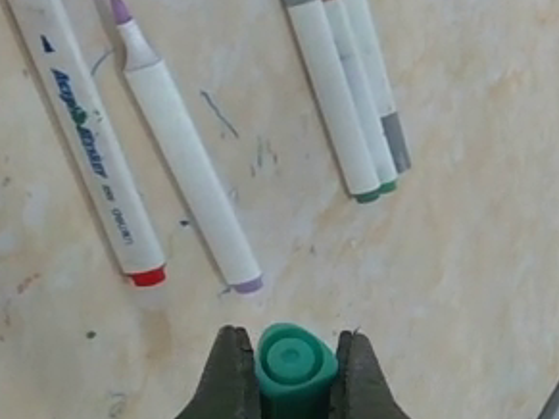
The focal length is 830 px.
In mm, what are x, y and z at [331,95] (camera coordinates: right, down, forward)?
(20, -44, 323)

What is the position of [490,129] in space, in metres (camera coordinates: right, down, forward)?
(0.117, -0.044, 0.459)

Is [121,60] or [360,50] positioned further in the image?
[360,50]

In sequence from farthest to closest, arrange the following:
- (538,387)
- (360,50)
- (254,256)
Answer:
(538,387), (360,50), (254,256)

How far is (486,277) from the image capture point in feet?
1.573

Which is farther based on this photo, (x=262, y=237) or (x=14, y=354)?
(x=262, y=237)

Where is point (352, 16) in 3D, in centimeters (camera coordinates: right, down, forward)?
(2.8, -7.4, 32.2)

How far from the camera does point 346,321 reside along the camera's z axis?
1.185 ft

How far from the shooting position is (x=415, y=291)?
41.0cm

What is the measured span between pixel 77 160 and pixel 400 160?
169mm

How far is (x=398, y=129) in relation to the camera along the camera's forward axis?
1.169 ft

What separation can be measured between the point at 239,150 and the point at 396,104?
11.0cm

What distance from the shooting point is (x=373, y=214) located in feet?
1.215

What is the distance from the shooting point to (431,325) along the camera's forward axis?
16.84 inches

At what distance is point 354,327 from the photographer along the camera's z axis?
36.8 centimetres

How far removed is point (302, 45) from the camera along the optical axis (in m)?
0.311

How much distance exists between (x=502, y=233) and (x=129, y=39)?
311 millimetres

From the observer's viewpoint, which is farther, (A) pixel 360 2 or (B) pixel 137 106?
(A) pixel 360 2

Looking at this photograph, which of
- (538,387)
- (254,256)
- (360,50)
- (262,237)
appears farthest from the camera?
(538,387)

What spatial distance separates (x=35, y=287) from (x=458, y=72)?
0.263 meters

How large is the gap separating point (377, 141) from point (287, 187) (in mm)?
51

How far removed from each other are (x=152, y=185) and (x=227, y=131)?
0.127ft

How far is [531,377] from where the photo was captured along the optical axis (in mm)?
560
